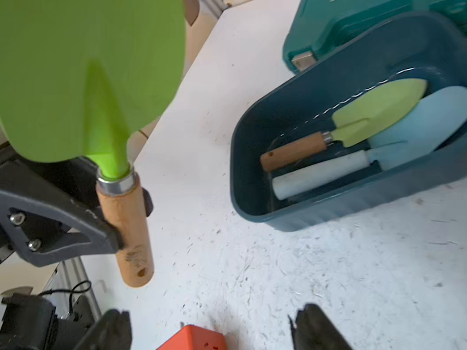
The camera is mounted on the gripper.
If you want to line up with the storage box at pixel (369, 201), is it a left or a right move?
right
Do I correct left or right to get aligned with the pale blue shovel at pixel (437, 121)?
right
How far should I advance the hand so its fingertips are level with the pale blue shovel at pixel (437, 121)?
18.7 cm
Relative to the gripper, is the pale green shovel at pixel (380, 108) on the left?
no
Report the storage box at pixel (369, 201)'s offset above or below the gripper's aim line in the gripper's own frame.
down: 6.6 cm
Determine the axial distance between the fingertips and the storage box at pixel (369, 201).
16.2 cm
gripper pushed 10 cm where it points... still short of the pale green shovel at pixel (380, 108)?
yes
